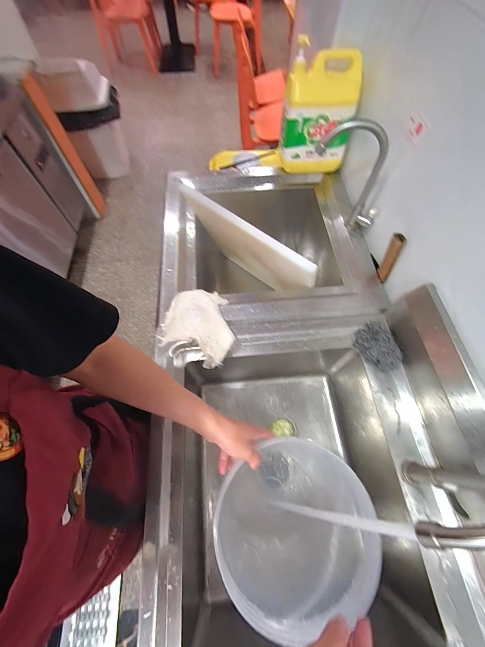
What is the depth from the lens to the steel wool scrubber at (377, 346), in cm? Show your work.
Opposite edges: (365, 324), (391, 371)
Real size across the view ≈ 12.4 cm
Size in the image = √((391 − 365)² + (371 − 324)²) = 54 px
Focal length ≈ 260 px
Distance from the camera = focal length × real size ÷ size in the image = 260 × 12.4 ÷ 54 = 59.7 cm
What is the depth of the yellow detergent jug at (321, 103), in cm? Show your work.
Opposite edges: (334, 48), (302, 173)
Real size across the view ≈ 38.8 cm
Size in the image = √((334 − 302)² + (173 − 48)²) = 129 px
Distance from the camera = focal length × real size ÷ size in the image = 260 × 38.8 ÷ 129 = 78.2 cm
